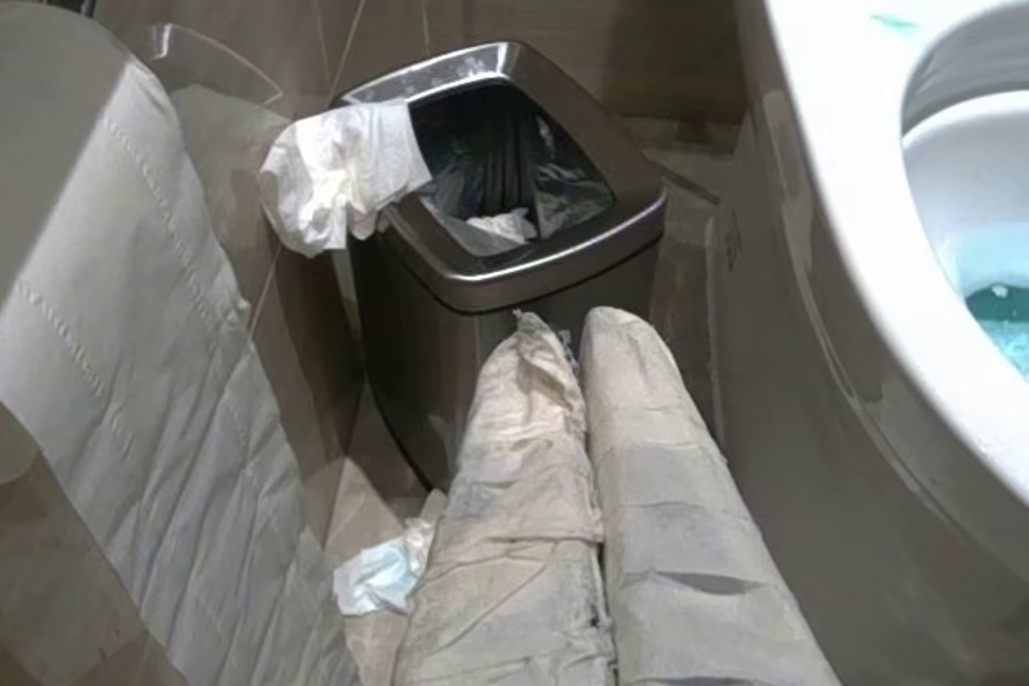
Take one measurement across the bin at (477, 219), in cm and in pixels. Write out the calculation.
Actual size ≈ 22.8 cm
Edge pixels: (360, 321), (604, 110)
Apparent size = √((604 − 360)² + (321 − 110)²) = 323 px
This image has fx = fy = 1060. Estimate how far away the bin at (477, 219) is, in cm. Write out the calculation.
Depth = focal length × actual size / apparent size = 1060 × 22.8 / 323 = 74.8 cm
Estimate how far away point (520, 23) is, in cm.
112.3
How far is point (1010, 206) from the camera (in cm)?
68.4
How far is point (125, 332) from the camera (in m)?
0.26
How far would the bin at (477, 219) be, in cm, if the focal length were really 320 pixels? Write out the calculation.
Depth = focal length × actual size / apparent size = 320 × 22.8 / 323 = 22.6 cm
